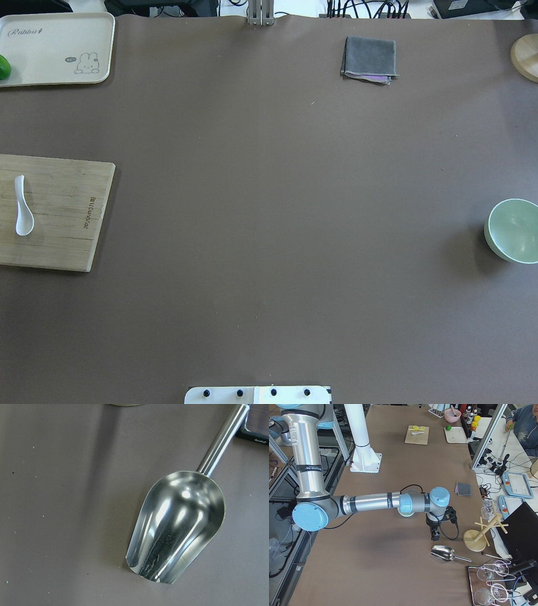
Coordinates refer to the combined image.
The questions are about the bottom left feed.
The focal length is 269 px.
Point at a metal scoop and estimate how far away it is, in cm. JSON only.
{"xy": [175, 530], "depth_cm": 34.0}
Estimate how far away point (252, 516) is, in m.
0.364
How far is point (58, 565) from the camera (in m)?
0.358
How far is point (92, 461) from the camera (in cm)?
36.0
